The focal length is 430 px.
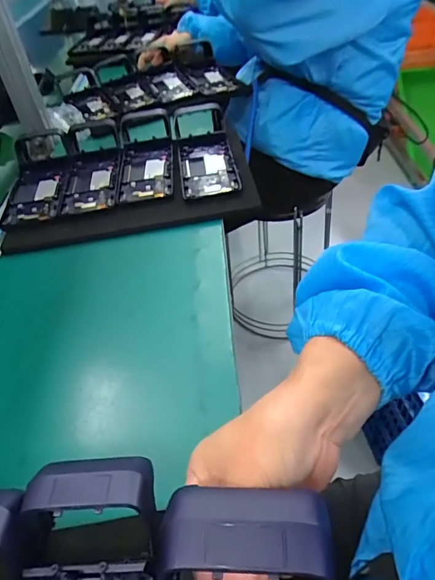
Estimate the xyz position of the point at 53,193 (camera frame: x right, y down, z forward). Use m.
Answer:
(-0.246, -0.145, 0.647)

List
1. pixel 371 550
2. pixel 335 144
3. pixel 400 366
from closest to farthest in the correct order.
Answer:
pixel 400 366
pixel 371 550
pixel 335 144

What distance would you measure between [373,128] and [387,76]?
140 mm

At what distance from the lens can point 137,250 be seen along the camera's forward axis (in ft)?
1.736

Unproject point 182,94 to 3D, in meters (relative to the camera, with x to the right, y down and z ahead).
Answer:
(-0.073, -0.406, 0.895)

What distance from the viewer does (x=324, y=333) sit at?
10.38 inches

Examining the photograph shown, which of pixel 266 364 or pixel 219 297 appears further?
pixel 266 364

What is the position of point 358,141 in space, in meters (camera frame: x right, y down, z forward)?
(0.326, -0.345, 0.997)

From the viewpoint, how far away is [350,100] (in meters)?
0.933

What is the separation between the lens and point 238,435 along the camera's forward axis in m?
0.241

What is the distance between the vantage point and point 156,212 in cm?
58.1

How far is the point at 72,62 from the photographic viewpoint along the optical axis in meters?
1.172

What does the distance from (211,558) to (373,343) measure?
0.474 ft

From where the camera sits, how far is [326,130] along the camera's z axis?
928mm

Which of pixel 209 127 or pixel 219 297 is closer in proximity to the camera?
pixel 219 297

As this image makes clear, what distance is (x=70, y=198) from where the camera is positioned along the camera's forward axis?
2.057ft

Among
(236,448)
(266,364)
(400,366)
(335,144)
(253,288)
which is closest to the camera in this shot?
(236,448)

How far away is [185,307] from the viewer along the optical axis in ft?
1.568

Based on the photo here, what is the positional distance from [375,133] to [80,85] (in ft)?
2.385

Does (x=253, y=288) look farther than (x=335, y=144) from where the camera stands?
Yes

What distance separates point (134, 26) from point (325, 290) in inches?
49.91

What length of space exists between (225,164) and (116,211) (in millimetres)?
176

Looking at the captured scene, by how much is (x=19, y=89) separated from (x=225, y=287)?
0.556 metres
